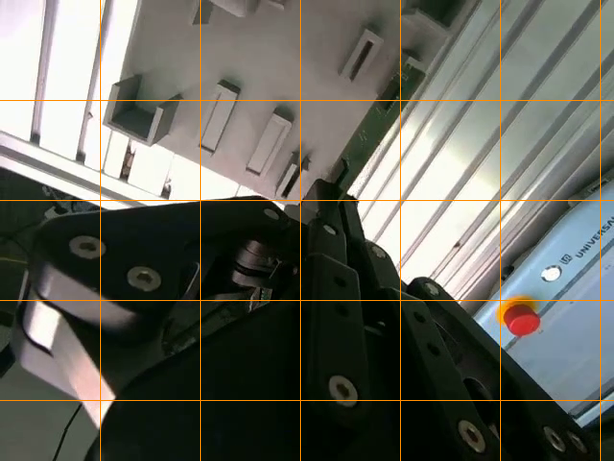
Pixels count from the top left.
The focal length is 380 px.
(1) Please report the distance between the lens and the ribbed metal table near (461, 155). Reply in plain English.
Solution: Looks like 33.1 cm.
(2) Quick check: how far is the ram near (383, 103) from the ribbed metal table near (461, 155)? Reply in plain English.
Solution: They're about 20.3 cm apart.
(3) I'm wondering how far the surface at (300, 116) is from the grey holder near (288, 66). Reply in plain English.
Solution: roughly 3.9 cm
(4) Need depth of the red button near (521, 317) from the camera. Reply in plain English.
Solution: That's 34.7 cm.
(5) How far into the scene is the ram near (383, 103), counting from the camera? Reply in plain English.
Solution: Looks like 15.8 cm.
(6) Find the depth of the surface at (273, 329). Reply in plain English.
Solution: The camera is 7.8 cm from the surface at (273, 329).
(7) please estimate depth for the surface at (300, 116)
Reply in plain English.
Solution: The surface at (300, 116) sits about 30.9 cm away.
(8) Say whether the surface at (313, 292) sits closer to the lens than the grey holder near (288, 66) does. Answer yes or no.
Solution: yes
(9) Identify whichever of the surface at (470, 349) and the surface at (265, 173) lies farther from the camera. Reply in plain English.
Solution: The surface at (265, 173) is further.
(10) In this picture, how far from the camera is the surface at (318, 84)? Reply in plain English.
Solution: 29.6 cm, roughly.
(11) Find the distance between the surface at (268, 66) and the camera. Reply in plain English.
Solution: Its depth is about 29.1 cm.
